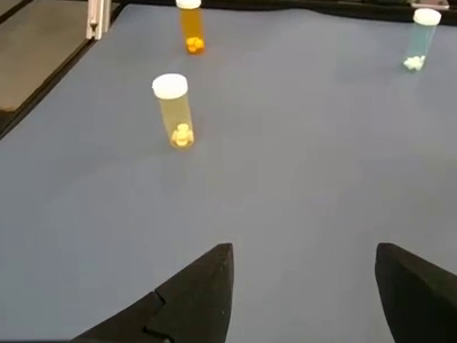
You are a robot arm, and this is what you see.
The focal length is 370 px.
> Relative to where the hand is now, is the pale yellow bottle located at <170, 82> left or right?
left
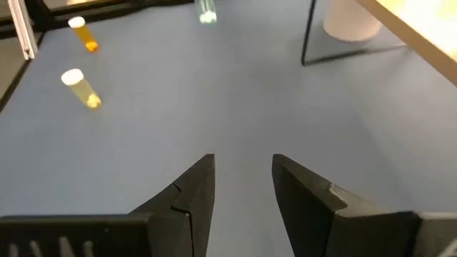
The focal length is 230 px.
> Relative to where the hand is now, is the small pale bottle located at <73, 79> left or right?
left
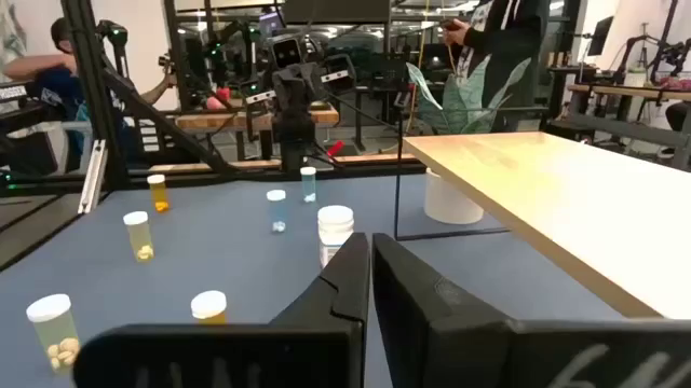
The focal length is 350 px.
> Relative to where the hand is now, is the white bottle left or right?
left
